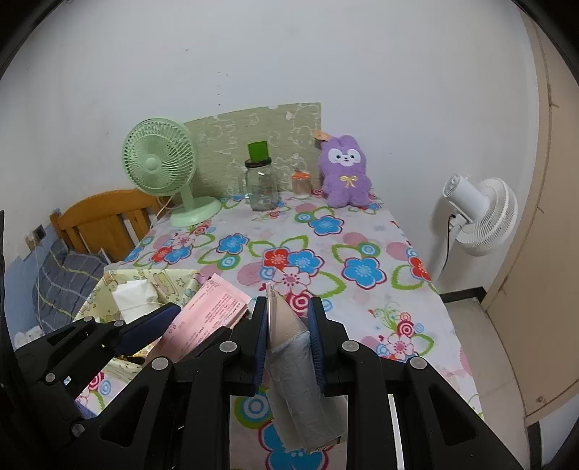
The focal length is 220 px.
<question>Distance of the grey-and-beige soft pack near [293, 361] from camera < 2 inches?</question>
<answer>No</answer>
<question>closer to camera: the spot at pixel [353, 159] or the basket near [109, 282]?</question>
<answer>The basket near [109, 282]</answer>
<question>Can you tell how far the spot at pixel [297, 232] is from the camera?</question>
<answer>19.9 inches</answer>
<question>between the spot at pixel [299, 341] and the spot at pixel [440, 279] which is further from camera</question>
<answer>The spot at pixel [440, 279]</answer>
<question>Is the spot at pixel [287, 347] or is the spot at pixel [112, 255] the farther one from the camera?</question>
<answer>The spot at pixel [112, 255]</answer>
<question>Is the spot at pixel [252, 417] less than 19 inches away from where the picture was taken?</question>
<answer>Yes</answer>
